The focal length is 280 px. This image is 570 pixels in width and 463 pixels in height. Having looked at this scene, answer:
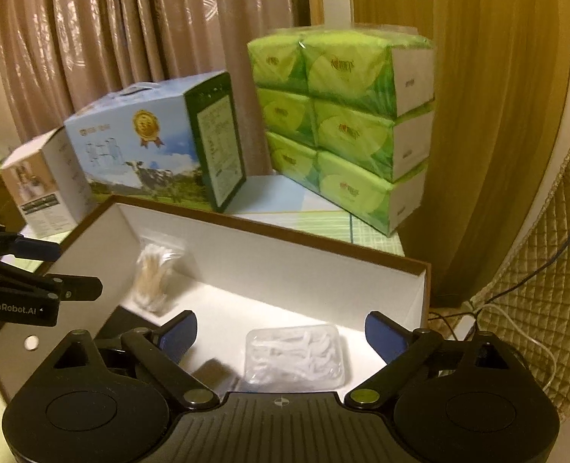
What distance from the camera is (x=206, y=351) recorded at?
0.265 m

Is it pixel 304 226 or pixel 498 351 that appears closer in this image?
pixel 498 351

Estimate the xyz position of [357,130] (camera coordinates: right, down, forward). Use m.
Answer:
(0.085, -0.119, 0.314)

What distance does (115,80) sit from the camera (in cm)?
104.5

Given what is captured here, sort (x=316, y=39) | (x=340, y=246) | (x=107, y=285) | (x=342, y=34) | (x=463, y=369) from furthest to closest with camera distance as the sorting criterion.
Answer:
(x=107, y=285), (x=316, y=39), (x=342, y=34), (x=340, y=246), (x=463, y=369)

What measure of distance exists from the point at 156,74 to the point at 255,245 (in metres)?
1.217

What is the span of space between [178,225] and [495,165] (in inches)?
23.39

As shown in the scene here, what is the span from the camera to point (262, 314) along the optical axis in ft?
0.968

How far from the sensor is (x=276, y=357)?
23.4cm

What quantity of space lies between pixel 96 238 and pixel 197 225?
0.141 m

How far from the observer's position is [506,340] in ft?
1.623

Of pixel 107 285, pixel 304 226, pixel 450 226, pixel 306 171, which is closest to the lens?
pixel 107 285

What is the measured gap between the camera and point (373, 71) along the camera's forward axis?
0.241 metres

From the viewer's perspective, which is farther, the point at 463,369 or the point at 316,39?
the point at 316,39

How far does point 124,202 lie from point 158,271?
92 millimetres

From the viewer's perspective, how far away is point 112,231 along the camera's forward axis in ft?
0.998

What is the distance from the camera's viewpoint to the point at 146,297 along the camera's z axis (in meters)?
0.289

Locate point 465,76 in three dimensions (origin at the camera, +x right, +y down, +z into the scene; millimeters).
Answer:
(305, -268, 360)

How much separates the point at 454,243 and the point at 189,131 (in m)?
0.617

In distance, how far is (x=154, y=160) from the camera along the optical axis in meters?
0.365

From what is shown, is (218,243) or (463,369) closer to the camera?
(463,369)

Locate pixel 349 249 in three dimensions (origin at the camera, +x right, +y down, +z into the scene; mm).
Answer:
(47, 13, 205)

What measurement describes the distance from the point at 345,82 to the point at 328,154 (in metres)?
0.115
